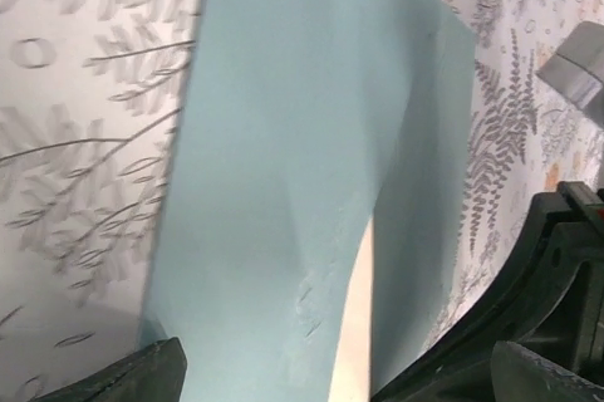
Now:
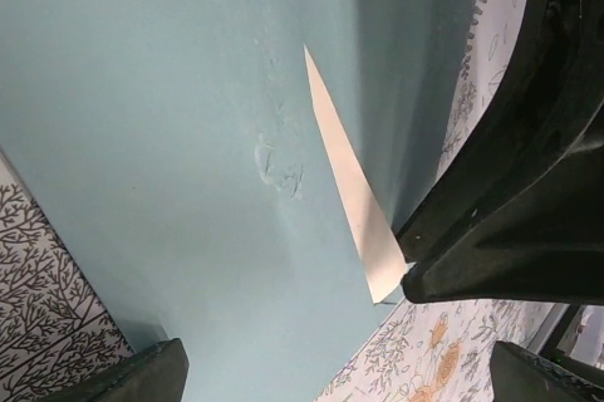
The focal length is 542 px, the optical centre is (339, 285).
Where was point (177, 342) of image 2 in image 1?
on the gripper
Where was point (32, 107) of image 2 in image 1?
[209, 291]
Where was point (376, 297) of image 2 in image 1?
out of view
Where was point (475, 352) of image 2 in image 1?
out of view
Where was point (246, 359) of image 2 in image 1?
out of view
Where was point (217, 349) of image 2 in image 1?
out of view
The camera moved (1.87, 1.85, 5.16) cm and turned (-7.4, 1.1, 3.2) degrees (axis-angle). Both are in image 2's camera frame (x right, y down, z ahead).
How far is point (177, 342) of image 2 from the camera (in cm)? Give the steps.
Same point in image 1: it moves with the camera, so can't triangulate
Depth by eye: about 14.5 cm
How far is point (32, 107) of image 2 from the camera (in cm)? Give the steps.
Same point in image 1: (209, 291)
Lens distortion: small
Without the rotation = (209, 291) rotated by (7.4, -1.1, -3.2) degrees = (196, 228)
Parallax in x = 196 - 32 = 164 px
Pixels from centre = 196 - 339 = -143 px
Depth = (focal length * move right - pixels from centre * move ahead) / parallax = (542 * 1.87 - (-143) * 5.16) / 164 = (1013.54 - (-737.88)) / 164 = 1751.42 / 164 = 10.7 cm
